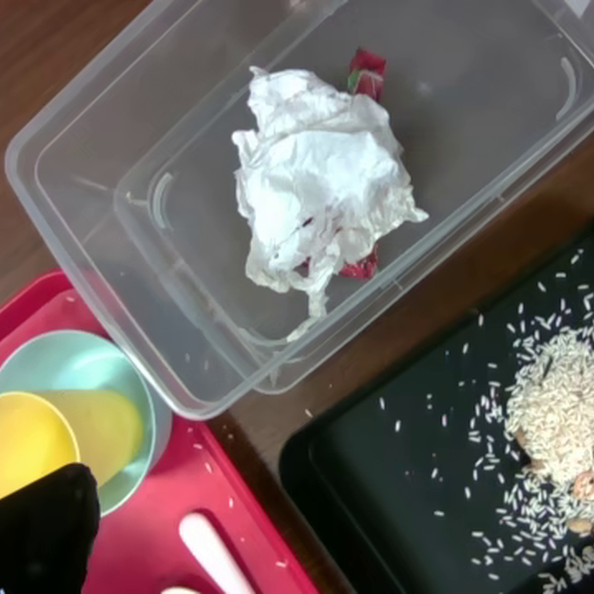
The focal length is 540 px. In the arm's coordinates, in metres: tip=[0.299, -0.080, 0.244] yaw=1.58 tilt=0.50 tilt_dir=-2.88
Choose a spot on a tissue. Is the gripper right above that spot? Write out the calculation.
Tissue: pixel (322, 179)
Where the gripper would land: (407, 370)
Offset right in the picture ~ -0.048 m
Offset up in the picture ~ 0.114 m
Picture right, in the arm's axes = (cos(yaw), sin(yaw)) = (cos(1.58), sin(1.58)) = (-0.009, 1.000)
Picture up, in the arm's axes = (-sin(yaw), cos(yaw)) = (-1.000, -0.009)
Move = offset right * picture right + offset up * picture up = -0.048 * (-0.009, 1.000) + 0.114 * (-1.000, -0.009) = (-0.114, -0.049) m
Goal = tip + move = (0.299, -0.080) + (-0.114, -0.049) = (0.185, -0.129) m
Distance to move = sqrt((-0.114)**2 + (-0.049)**2) = 0.124 m
Lined up (within 0.02 m)? 0.124 >= 0.02, so no
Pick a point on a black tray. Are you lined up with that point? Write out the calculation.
Black tray: pixel (363, 489)
Where the gripper would land: (407, 370)
Offset right in the picture ~ -0.029 m
Offset up in the picture ~ -0.079 m
Picture right, in the arm's axes = (cos(yaw), sin(yaw)) = (cos(1.58), sin(1.58)) = (-0.009, 1.000)
Picture up, in the arm's axes = (-sin(yaw), cos(yaw)) = (-1.000, -0.009)
Move = offset right * picture right + offset up * picture up = -0.029 * (-0.009, 1.000) + (-0.079) * (-1.000, -0.009) = (0.079, -0.028) m
Goal = tip + move = (0.299, -0.080) + (0.079, -0.028) = (0.378, -0.108) m
Distance to move = sqrt(0.079**2 + (-0.028)**2) = 0.084 m
Lined up (within 0.02 m)? 0.084 >= 0.02, so no
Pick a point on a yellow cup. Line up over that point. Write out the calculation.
Yellow cup: pixel (45, 429)
Where the gripper would land: (407, 370)
Offset right in the picture ~ -0.219 m
Offset up in the picture ~ -0.036 m
Picture right, in the arm's axes = (cos(yaw), sin(yaw)) = (cos(1.58), sin(1.58)) = (-0.009, 1.000)
Picture up, in the arm's axes = (-sin(yaw), cos(yaw)) = (-1.000, -0.009)
Move = offset right * picture right + offset up * picture up = -0.219 * (-0.009, 1.000) + (-0.036) * (-1.000, -0.009) = (0.038, -0.219) m
Goal = tip + move = (0.299, -0.080) + (0.038, -0.219) = (0.337, -0.299) m
Distance to move = sqrt(0.038**2 + (-0.219)**2) = 0.222 m
Lined up before the move (within 0.02 m)? 0.222 >= 0.02, so no
